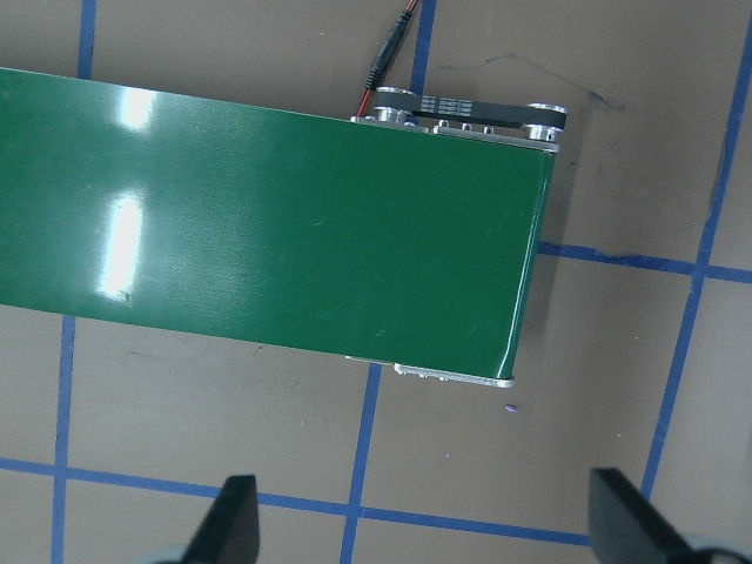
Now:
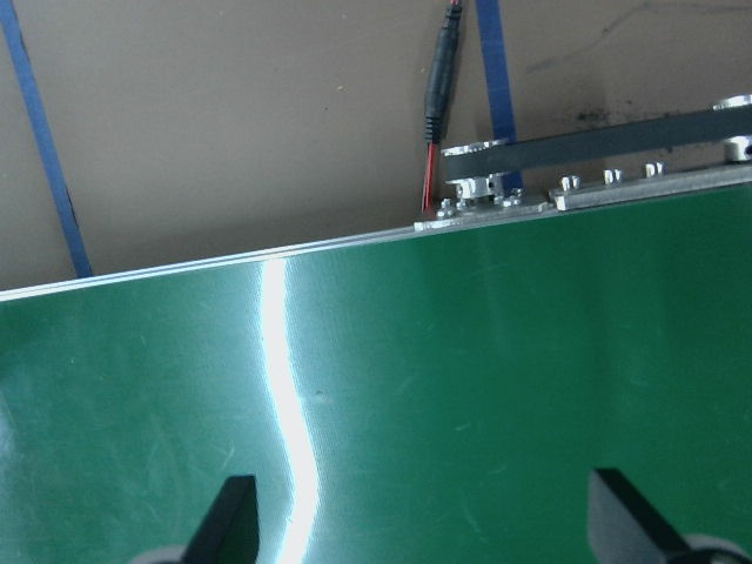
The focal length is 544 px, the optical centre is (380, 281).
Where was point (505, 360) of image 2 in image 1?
[380, 214]
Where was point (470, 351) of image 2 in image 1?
[361, 204]
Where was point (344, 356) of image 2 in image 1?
[282, 186]
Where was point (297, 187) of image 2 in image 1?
[271, 87]
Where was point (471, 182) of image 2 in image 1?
[389, 110]
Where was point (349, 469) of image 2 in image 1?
[259, 264]
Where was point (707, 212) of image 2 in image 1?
[507, 158]
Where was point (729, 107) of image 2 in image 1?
[530, 107]
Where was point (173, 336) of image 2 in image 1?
[166, 140]
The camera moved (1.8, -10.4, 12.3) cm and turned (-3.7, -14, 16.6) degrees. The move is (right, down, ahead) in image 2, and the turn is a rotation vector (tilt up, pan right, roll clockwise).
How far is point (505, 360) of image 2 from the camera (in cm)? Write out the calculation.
Match in image 1: (380, 214)
Lens distortion: small
Corrected for the turn = (380, 214) rotated by (3.7, 14, -16.6) degrees = (489, 159)
Shift in y = 159 - 360 = -201 px
Pixels from centre = 159 - 281 = -122 px
Depth = (focal length · move down - pixels from centre · move ahead) / shift = (544 · (-10.4) - (-122) · 12.3) / (-201) = (-5657.6 - (-1500.6)) / (-201) = -4157 / (-201) = 20.7 cm
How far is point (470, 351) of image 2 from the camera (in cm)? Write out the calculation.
Match in image 1: (361, 204)
Lens distortion: small
Corrected for the turn = (361, 204) rotated by (3.7, 14, -16.6) degrees = (467, 156)
Shift in y = 156 - 351 = -195 px
Pixels from centre = 156 - 281 = -125 px
Depth = (focal length · move down - pixels from centre · move ahead) / shift = (544 · (-10.4) - (-125) · 12.3) / (-195) = (-5657.6 - (-1537.5)) / (-195) = -4120.1 / (-195) = 21.1 cm
